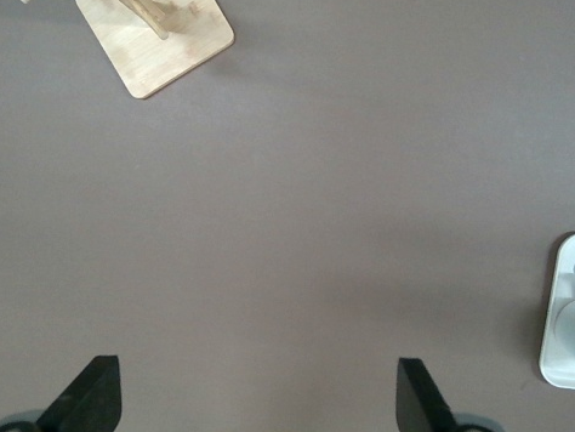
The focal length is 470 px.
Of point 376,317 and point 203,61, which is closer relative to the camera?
point 203,61

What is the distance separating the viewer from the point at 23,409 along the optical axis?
70.1 centimetres

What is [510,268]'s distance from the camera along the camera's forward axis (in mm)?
648

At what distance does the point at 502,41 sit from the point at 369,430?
1.868 feet

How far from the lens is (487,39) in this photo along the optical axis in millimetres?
609

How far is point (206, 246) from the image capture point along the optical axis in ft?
2.163

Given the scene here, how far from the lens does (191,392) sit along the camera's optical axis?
68.8 cm

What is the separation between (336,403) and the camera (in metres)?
0.682

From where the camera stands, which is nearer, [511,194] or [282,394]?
[511,194]

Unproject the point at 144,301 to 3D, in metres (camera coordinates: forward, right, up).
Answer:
(0.673, -0.203, -0.122)

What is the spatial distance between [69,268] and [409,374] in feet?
2.085

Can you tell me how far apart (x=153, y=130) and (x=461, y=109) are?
1.368 ft

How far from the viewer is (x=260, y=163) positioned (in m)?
0.641

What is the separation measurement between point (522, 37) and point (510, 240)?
0.271m

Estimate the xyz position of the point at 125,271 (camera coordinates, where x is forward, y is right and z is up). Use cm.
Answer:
(66.8, -23.0, -7.8)

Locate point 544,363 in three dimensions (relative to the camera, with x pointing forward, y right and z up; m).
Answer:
(0.656, 0.358, -0.206)

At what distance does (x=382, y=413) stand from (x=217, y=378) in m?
0.244

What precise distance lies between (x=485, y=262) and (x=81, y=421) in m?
0.618

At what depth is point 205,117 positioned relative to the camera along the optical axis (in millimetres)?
636

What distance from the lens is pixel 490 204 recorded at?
638 mm
